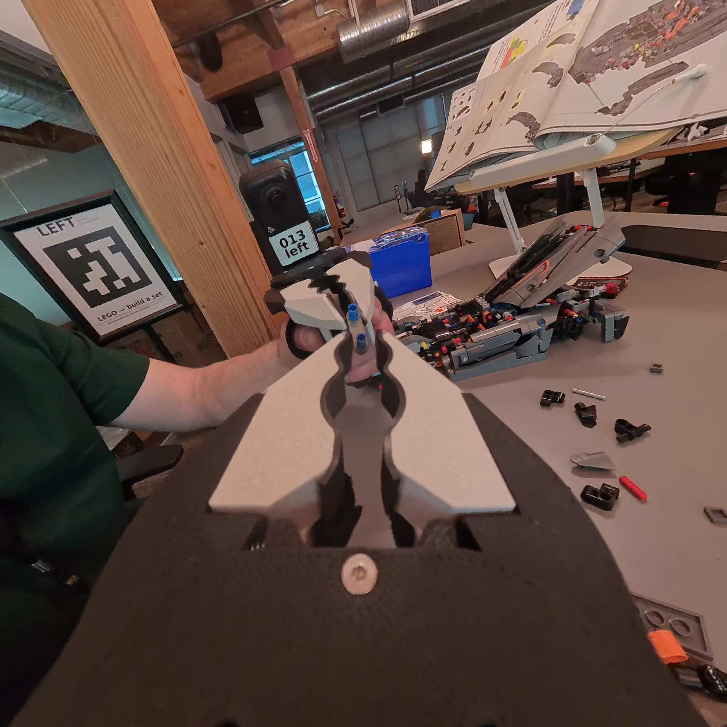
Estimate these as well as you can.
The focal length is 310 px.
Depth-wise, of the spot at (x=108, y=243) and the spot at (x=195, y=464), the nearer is the spot at (x=195, y=464).
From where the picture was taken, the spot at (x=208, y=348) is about 120.9 inches away.
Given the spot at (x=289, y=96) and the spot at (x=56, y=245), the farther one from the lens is the spot at (x=289, y=96).
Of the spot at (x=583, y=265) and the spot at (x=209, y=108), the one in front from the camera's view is the spot at (x=583, y=265).
